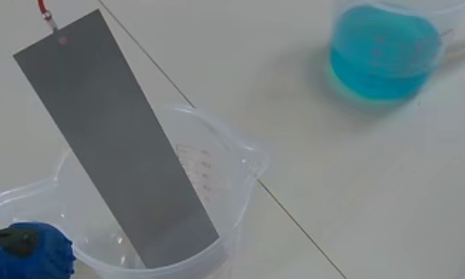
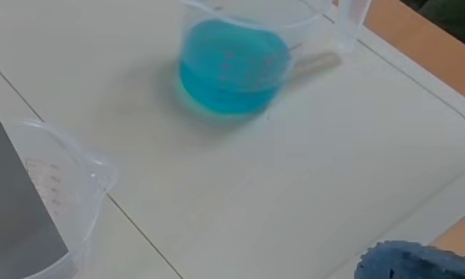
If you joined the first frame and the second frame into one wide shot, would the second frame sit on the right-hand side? yes
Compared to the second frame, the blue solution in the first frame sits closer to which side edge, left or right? right
